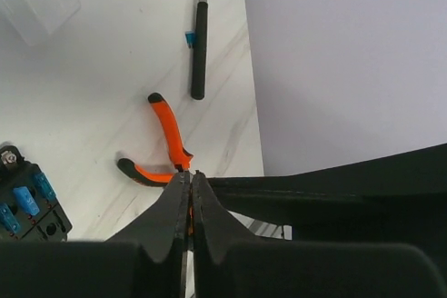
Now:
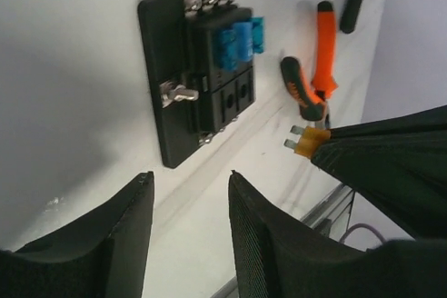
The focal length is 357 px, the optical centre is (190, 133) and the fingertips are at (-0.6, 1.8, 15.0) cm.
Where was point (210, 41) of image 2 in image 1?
out of view
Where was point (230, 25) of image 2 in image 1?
[1, 200]
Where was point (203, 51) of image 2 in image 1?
out of view
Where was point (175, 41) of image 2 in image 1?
out of view
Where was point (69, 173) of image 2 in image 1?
out of view
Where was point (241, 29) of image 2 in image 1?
[18, 193]
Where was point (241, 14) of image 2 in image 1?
[27, 172]
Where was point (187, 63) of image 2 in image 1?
out of view
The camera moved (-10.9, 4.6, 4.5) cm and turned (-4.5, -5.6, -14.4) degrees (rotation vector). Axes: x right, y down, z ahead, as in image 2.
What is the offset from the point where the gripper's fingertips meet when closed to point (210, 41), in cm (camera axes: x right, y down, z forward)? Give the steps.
Match in image 1: out of view, so can't triangulate
Depth ≈ 16.6 cm
Right of the camera = (x − centre x) × depth / focal length = (210 − 190) × 16.6 / 357 = 0.9 cm
Down from the camera = (y − centre y) × depth / focal length = (41 − 133) × 16.6 / 357 = -4.3 cm
From the fingertips = (right, down, depth) − fingertips = (0.9, -4.3, 16.6) − (-0.6, 1.8, 15.0) = (1.5, -6.1, 1.6) cm
Between the fingers? no
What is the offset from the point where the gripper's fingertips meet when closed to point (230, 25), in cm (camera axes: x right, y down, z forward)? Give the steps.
Match in image 1: (1, 200)
Lens distortion: small
Corrected for the turn = (1, 200) rotated by (4.5, 5.6, 14.4) degrees = (38, 127)
Disparity in x = 38 − 230 = -192 px
Pixels from centre = 38 − 190 = -152 px
Depth = (focal length × move right − pixels from centre × move ahead) / disparity = (357 × (-10.9) − (-152) × 4.5) / (-192) = (-3891.3 − (-684)) / (-192) = -3207.3 / (-192) = 16.7 cm
Right of the camera = (x − centre x) × depth / focal length = (230 − 190) × 16.7 / 357 = 1.9 cm
Down from the camera = (y − centre y) × depth / focal length = (25 − 133) × 16.7 / 357 = -5.1 cm
From the fingertips = (right, down, depth) − fingertips = (1.9, -5.1, 16.7) − (-0.6, 1.8, 15.0) = (2.5, -6.9, 1.7) cm
Between the fingers? no
